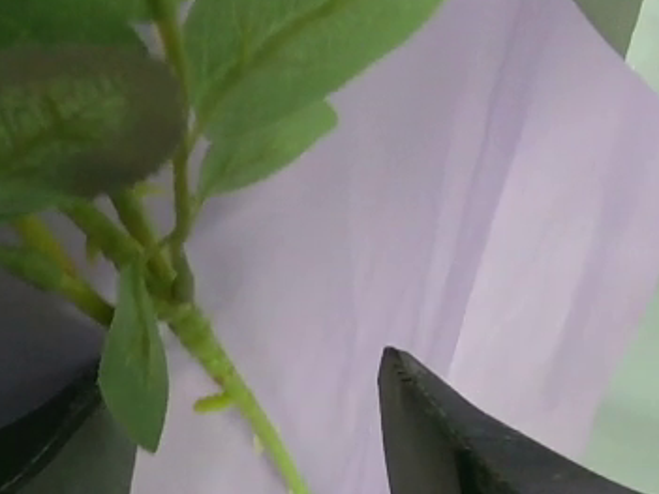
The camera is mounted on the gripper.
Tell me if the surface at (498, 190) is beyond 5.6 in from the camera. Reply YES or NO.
YES.

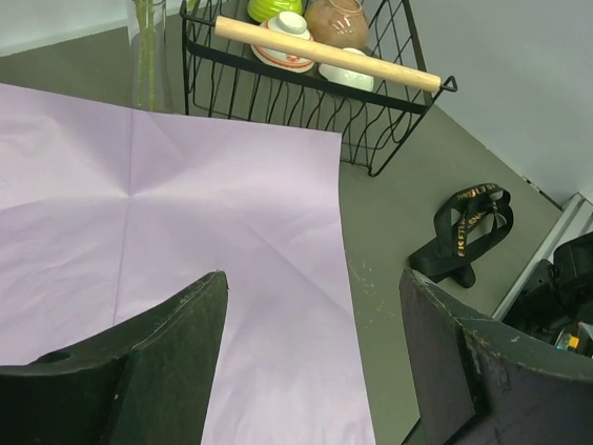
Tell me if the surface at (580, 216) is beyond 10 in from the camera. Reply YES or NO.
YES.

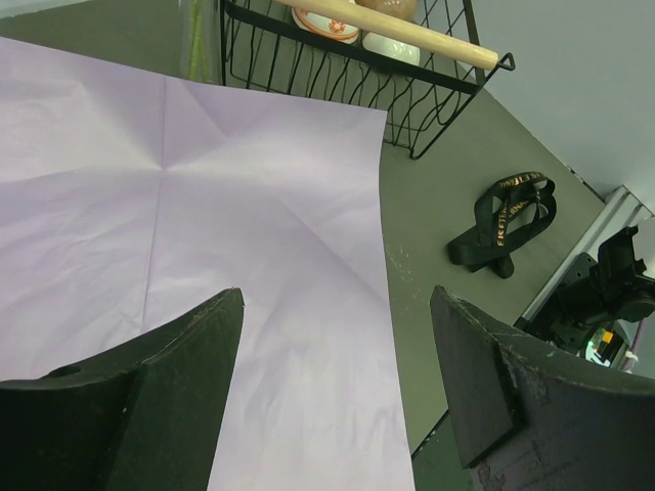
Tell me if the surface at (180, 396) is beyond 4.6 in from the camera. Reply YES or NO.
NO.

